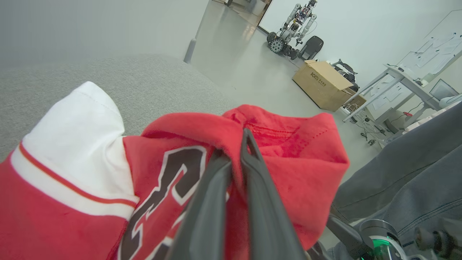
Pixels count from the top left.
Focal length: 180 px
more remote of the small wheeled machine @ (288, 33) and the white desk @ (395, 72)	The small wheeled machine
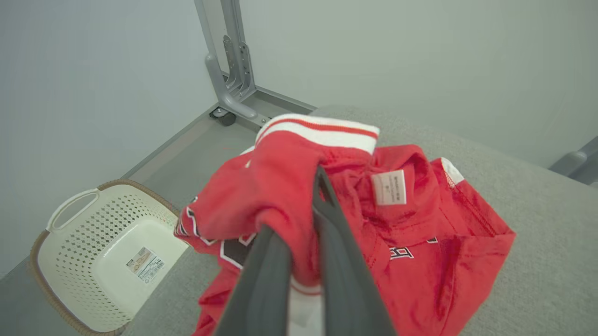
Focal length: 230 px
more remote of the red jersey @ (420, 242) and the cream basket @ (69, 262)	The cream basket
